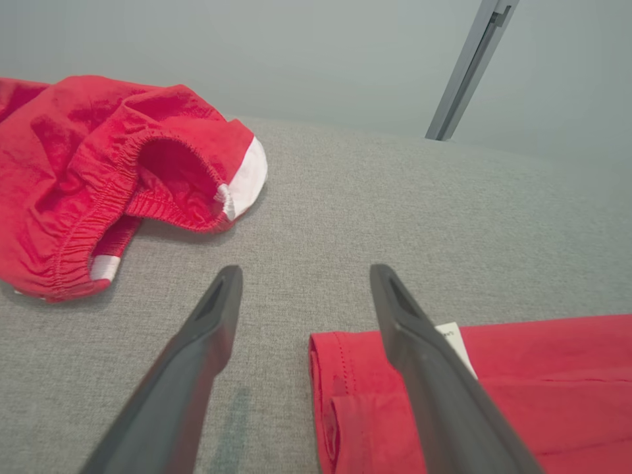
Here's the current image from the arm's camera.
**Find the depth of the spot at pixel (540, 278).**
0.242 metres

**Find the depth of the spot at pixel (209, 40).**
0.578 metres

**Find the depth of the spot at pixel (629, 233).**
0.314 metres

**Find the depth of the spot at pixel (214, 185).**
0.214 metres

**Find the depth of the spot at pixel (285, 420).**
0.152 metres

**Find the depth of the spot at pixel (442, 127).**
0.724 metres

